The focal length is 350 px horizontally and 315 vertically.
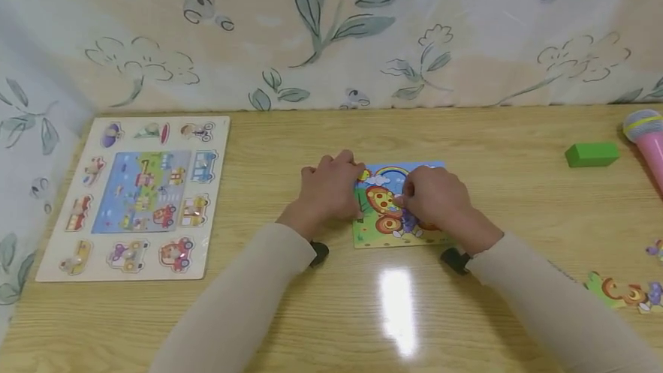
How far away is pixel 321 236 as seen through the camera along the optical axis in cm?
49.8

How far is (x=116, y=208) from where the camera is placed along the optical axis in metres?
0.543

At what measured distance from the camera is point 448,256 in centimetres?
45.6

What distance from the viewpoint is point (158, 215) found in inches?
20.91

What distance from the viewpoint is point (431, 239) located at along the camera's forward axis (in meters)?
0.477

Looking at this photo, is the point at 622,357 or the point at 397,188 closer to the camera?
the point at 622,357

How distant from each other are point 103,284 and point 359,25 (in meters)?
0.501

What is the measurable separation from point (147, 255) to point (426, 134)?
461 millimetres

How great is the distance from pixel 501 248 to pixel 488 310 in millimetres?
132

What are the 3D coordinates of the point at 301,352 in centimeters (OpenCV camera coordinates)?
(-3.7, 22.9, 42.4)

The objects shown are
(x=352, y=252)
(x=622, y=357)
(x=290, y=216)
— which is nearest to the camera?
(x=622, y=357)

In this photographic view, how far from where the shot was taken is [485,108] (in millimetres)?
596

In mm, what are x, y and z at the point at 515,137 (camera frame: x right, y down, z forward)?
(302, -89, 561)

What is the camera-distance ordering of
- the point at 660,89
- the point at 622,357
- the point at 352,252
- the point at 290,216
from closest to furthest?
1. the point at 622,357
2. the point at 290,216
3. the point at 352,252
4. the point at 660,89

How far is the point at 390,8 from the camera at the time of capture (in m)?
0.423

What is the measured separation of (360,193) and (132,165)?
1.164 feet

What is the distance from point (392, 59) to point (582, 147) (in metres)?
0.323

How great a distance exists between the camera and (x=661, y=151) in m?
0.492

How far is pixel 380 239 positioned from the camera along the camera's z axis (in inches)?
19.19

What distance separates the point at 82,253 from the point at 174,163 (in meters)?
0.185

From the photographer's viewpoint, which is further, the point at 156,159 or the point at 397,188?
the point at 156,159

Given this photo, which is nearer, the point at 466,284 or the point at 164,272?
the point at 466,284

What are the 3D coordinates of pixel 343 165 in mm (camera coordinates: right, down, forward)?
(17, -29, 464)
